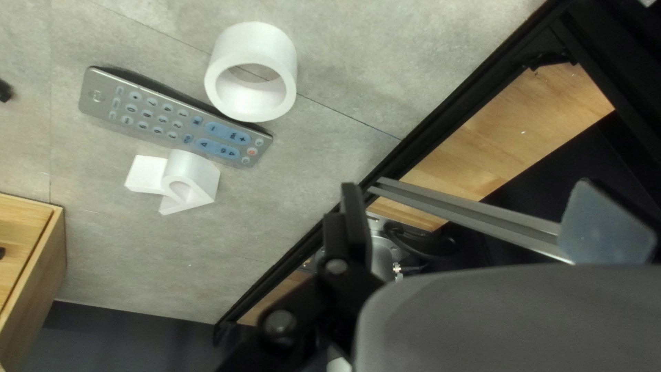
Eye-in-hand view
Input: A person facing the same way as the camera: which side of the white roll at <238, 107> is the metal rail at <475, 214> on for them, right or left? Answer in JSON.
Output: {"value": "right"}
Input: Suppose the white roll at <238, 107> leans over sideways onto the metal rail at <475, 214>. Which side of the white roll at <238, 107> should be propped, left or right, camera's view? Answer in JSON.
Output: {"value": "right"}
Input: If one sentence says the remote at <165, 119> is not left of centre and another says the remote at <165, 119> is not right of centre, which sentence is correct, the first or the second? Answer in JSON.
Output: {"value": "the second"}
